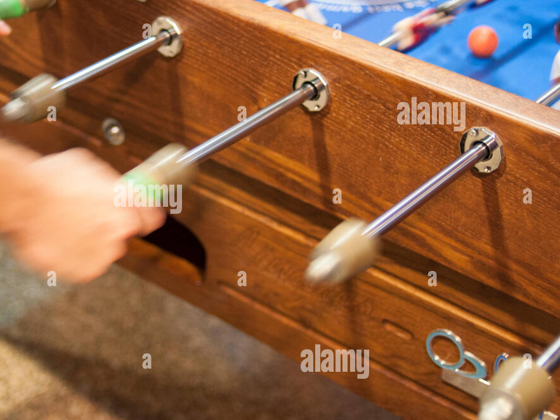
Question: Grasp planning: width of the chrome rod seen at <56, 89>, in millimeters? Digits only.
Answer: 15

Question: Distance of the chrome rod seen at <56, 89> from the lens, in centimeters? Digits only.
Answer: 159.7

